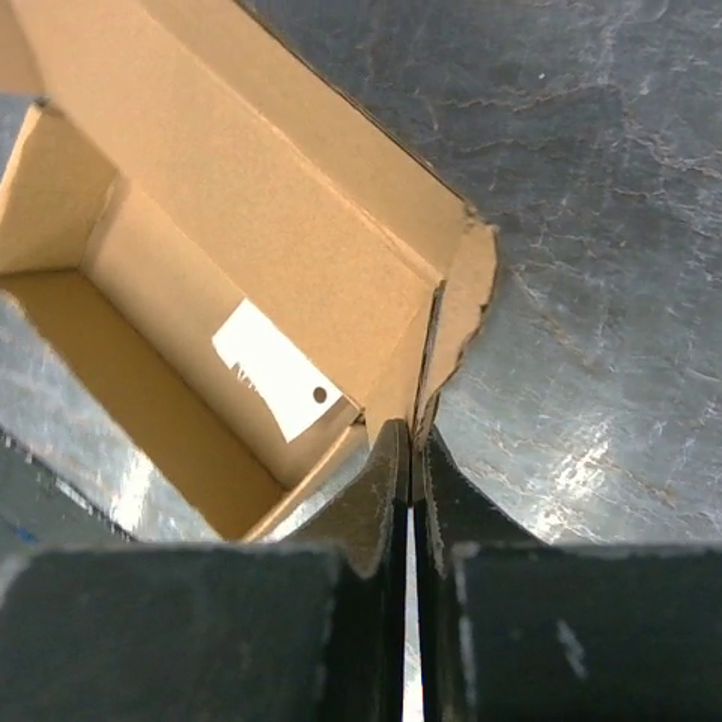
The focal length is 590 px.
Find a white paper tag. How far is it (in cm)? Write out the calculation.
Pixel: (298, 394)
Edges: (224, 323), (316, 418)
Apparent span = √((316 − 224)² + (418 − 323)²) = 132 px
Actual span ≈ 6.4 cm
Distance from the camera = focal length × actual span ÷ apparent span = 590 × 6.4 ÷ 132 = 28.6 cm
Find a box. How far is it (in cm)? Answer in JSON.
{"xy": [259, 282], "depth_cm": 20.3}
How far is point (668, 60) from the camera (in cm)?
19.2
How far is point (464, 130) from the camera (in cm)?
22.2
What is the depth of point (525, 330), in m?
0.232
